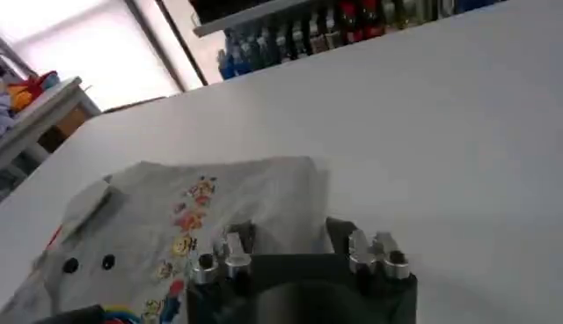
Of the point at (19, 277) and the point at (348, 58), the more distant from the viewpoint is the point at (348, 58).
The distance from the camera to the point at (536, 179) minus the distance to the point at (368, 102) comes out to -12.8 cm.
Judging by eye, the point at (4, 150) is 83.1 cm from the camera.
